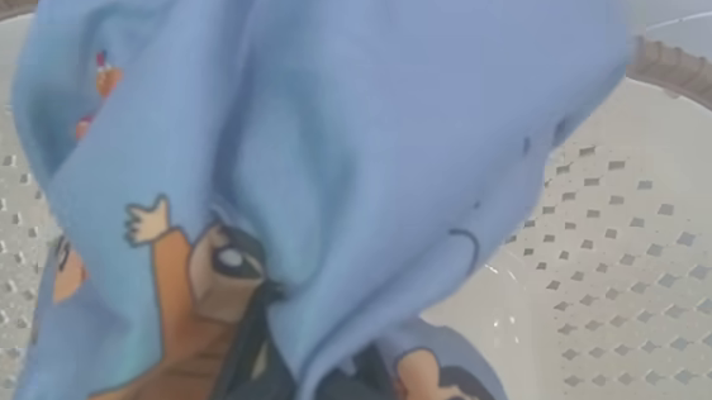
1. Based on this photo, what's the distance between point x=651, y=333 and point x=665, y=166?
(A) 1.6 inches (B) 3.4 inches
(B) 3.4 inches
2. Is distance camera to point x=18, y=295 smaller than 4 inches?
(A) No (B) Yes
(A) No
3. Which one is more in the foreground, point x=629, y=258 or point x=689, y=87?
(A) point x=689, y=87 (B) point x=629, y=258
(A) point x=689, y=87
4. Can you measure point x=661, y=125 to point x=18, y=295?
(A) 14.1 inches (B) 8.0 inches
(B) 8.0 inches
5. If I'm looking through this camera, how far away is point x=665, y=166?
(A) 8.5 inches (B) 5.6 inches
(A) 8.5 inches
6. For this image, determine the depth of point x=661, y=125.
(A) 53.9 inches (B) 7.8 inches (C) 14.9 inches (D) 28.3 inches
(B) 7.8 inches
